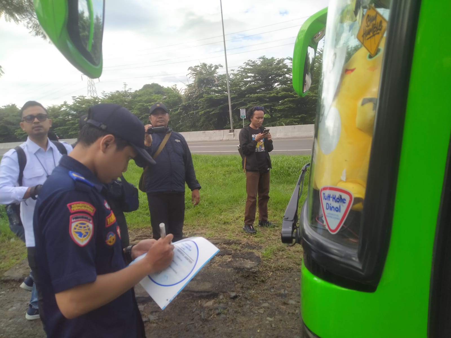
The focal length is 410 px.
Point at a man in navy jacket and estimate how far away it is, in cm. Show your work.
Position in the image: (168, 177)
Endpoints: (162, 103), (174, 240)
Size in the image = sqrt((174 - 162)^2 + (240 - 103)^2) = 138 px
Physical size: about 134.2 cm
Distance = focal length * physical size / size in the image = 410 * 134.2 / 138 = 398.7 cm
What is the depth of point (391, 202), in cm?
148.6
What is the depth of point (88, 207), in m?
1.711
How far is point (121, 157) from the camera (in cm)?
184.3
